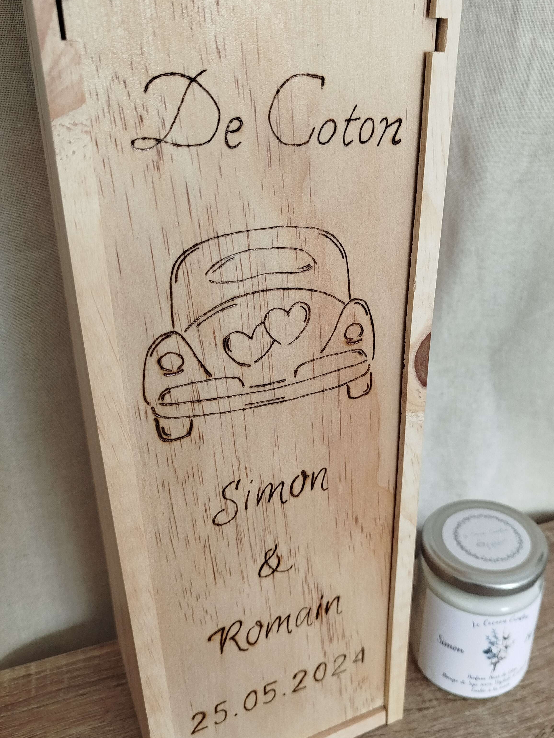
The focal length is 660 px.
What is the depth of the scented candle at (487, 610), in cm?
32.6
